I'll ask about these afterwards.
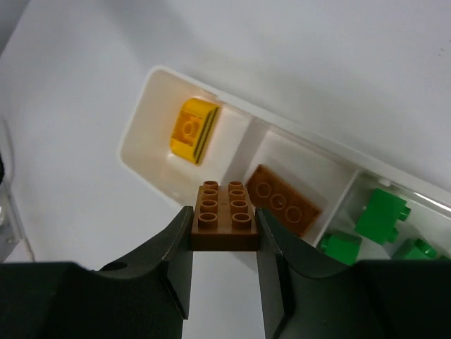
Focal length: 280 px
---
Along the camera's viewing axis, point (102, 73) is 37.3 cm out.
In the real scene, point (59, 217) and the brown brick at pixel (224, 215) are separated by 35.5 cm, point to point.
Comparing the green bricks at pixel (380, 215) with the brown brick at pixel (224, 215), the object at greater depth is the green bricks.
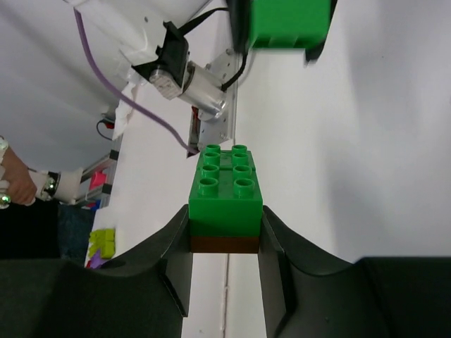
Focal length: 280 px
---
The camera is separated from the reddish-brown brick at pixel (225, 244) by 12.7 cm.
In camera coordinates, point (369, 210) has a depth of 26.7 cm.
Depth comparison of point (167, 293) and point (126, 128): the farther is point (126, 128).
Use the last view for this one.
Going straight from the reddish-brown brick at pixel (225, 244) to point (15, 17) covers 111.4 cm.
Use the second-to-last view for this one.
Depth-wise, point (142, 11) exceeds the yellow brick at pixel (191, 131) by 7.6 cm.
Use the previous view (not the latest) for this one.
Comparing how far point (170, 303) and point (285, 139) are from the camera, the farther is point (285, 139).
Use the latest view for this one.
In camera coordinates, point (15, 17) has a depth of 85.5 cm.
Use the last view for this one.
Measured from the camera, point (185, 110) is 59.9 cm away.
